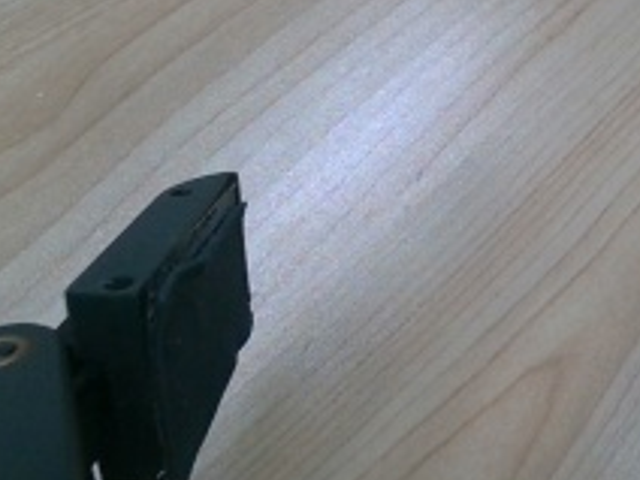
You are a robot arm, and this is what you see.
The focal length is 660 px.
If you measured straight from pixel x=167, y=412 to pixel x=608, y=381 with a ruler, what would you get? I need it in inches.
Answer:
4.2 inches.
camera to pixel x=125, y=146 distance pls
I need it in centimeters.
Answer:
15.9 centimeters.
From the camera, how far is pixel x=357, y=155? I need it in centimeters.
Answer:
16.1 centimeters.
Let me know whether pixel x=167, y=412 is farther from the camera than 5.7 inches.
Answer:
Nope.
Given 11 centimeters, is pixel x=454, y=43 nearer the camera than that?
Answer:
Nope.
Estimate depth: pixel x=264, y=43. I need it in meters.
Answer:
0.172 meters.
